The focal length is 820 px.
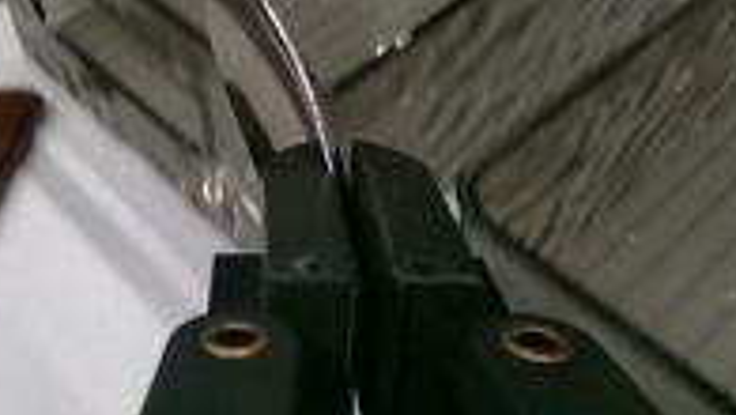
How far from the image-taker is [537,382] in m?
0.066

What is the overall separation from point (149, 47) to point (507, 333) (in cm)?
14.6

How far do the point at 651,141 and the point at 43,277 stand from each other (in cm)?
16.7

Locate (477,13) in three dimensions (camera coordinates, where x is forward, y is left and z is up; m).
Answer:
(0.186, -0.024, 0.044)

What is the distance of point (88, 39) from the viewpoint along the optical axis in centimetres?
22.0

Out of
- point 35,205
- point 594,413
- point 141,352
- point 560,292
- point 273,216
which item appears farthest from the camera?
point 35,205

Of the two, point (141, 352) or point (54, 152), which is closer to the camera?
point (141, 352)

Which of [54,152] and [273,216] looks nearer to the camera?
[273,216]

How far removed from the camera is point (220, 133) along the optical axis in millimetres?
192

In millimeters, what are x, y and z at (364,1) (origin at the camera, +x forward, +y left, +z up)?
(293, 2, 74)

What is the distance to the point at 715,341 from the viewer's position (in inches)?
8.47

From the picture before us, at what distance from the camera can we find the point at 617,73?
16.9 centimetres

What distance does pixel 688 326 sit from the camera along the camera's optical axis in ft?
0.714

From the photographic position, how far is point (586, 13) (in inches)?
9.45

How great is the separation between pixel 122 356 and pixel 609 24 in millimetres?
175

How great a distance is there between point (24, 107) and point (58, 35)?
0.027 meters

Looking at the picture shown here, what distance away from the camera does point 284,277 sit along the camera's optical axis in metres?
0.075
